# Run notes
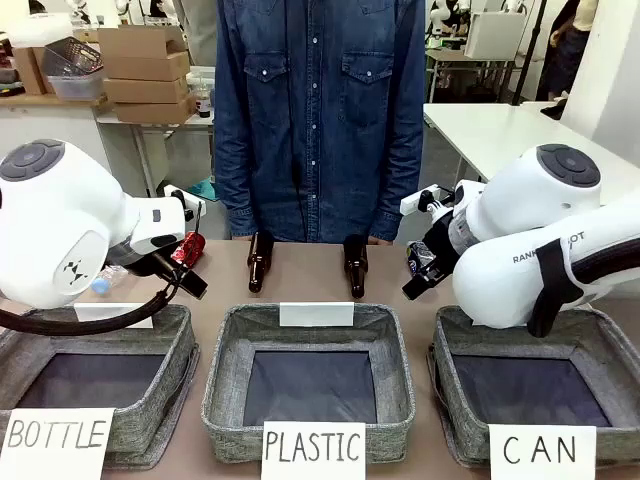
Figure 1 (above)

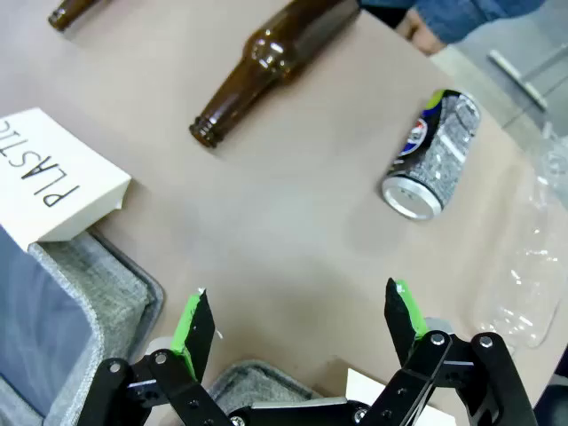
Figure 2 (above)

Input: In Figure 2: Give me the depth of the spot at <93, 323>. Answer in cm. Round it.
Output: 14 cm
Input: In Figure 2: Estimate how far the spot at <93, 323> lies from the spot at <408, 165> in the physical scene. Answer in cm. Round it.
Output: 23 cm
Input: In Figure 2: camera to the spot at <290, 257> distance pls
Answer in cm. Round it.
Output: 25 cm
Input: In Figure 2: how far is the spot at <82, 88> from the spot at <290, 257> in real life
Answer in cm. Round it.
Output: 25 cm
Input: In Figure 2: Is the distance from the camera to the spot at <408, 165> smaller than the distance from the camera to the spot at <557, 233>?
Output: yes
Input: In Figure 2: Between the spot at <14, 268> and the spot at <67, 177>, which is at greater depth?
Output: the spot at <14, 268>
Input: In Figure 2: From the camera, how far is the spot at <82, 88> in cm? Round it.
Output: 25 cm
